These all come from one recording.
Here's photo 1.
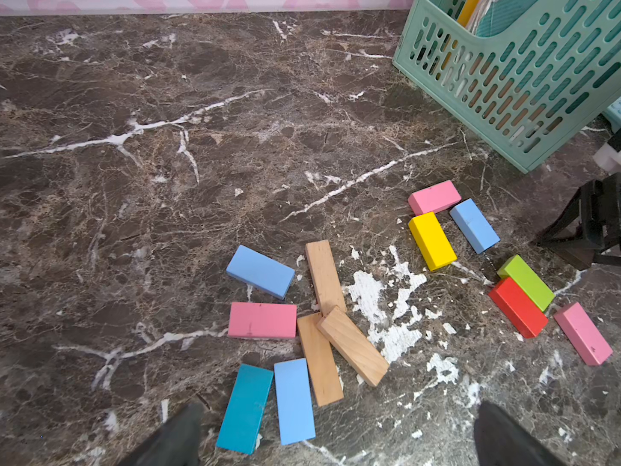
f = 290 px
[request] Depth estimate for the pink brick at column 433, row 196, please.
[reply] 13.9 in.
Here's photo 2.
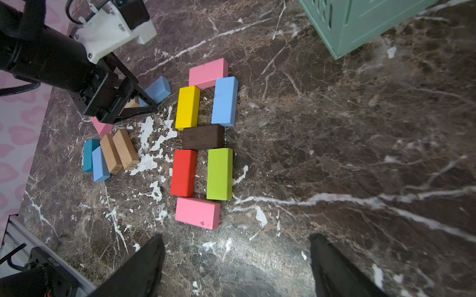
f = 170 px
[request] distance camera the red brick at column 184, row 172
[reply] 9.2 in.
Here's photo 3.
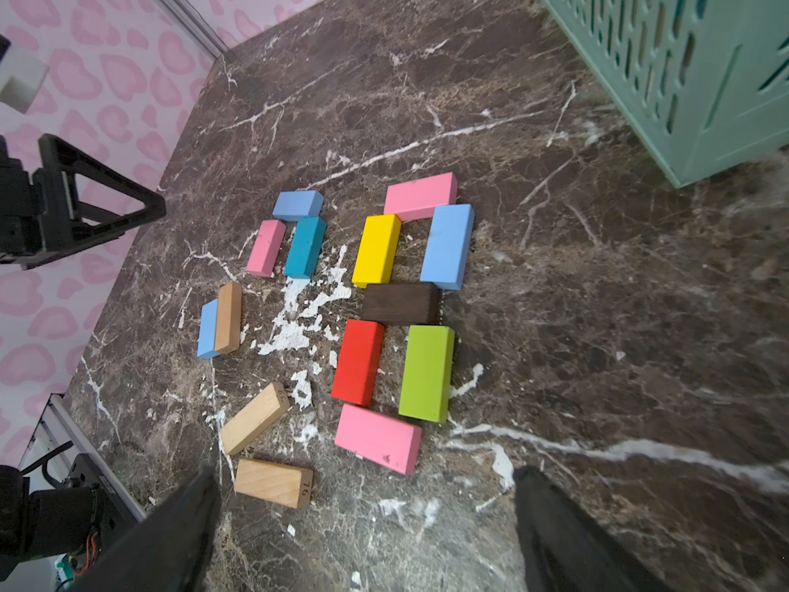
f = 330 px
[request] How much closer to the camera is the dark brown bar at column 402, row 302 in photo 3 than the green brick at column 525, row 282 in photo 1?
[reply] 2.9 in.
